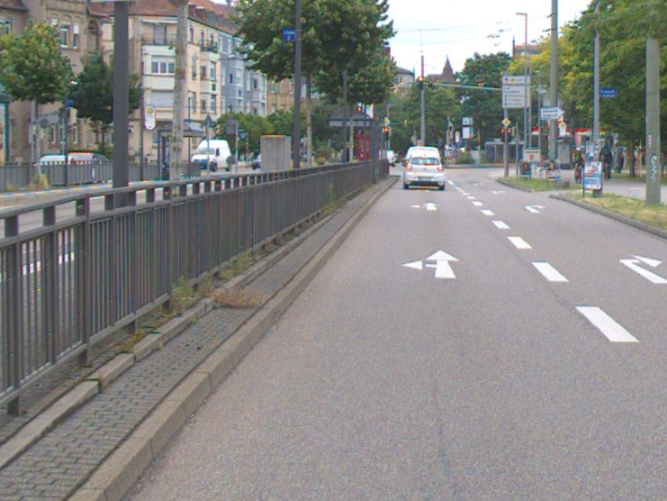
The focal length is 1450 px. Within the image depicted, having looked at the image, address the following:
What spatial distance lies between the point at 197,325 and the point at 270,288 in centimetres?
319

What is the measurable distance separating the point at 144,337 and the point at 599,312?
5672 millimetres

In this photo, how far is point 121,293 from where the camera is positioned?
951 cm

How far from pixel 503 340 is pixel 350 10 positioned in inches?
877

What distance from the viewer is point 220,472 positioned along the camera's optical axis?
272 inches

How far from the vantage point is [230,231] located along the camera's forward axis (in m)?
15.0

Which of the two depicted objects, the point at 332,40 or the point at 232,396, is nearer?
the point at 232,396

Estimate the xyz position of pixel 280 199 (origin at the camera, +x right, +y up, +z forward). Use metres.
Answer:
(-0.71, 0.67, 20.00)

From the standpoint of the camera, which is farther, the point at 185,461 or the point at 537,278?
the point at 537,278

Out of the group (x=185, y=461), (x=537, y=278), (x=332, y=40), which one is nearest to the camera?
(x=185, y=461)

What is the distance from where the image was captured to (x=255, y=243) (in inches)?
672

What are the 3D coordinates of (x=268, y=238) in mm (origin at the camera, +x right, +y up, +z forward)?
(-812, 150, 18724)

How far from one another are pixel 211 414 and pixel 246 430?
0.44 meters

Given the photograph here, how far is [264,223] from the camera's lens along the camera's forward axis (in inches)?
707

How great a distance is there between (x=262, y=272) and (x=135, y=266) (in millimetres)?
6158

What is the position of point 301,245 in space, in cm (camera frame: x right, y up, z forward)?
(-45, 7, 2069)

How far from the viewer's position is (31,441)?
6.80 meters

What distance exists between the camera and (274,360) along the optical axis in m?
10.4

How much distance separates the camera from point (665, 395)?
29.7ft

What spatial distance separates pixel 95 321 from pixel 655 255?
14.4 metres

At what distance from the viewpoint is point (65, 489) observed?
6069mm

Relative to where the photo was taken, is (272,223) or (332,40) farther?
(332,40)

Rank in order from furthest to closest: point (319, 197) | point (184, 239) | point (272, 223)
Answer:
1. point (319, 197)
2. point (272, 223)
3. point (184, 239)
